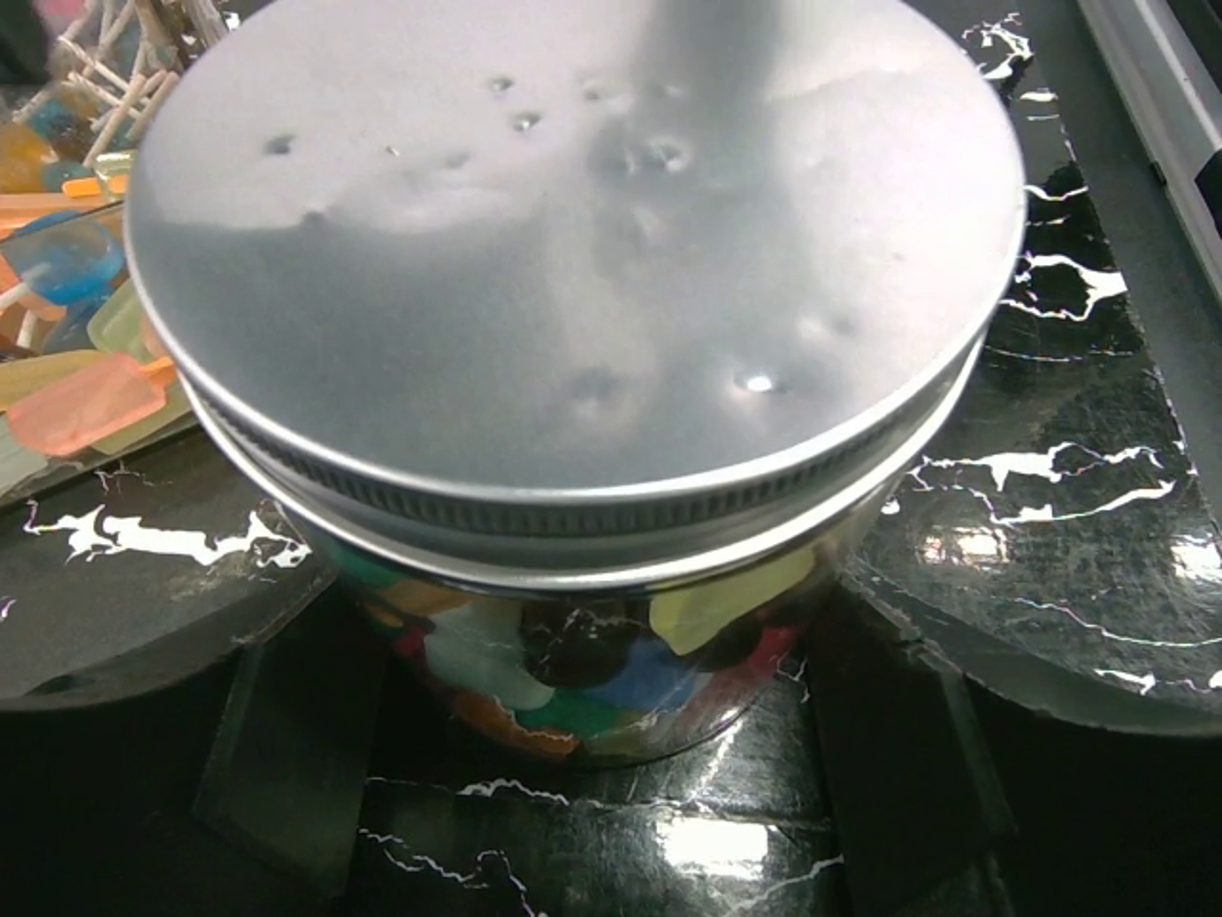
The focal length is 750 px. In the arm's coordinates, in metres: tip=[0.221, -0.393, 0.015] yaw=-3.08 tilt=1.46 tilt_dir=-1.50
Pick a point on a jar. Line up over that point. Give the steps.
Jar: at (583, 310)
Spot straight below the gripper: (604, 562)
Error right in the picture ~ 0.002 m
Error up in the picture ~ -0.024 m, after correcting for the viewing angle (in raw pixels, the point is above the landing spot)
Picture right, in the arm's axes = (cos(yaw), sin(yaw)) = (cos(-3.08), sin(-3.08)) = (-0.998, -0.062)
Picture up, in the arm's axes = (-sin(yaw), cos(yaw)) = (0.062, -0.998)
Move = error right * picture right + error up * picture up = 0.002 * (-0.998, -0.062) + (-0.024) * (0.062, -0.998) = (-0.003, 0.024) m
Goal = tip + move = (0.221, -0.393) + (-0.003, 0.024) = (0.218, -0.369) m
Distance to move = sqrt((-0.003)**2 + 0.024**2) = 0.024 m
Lined up before moving (within 0.02 m)? 0.024 >= 0.02, so no
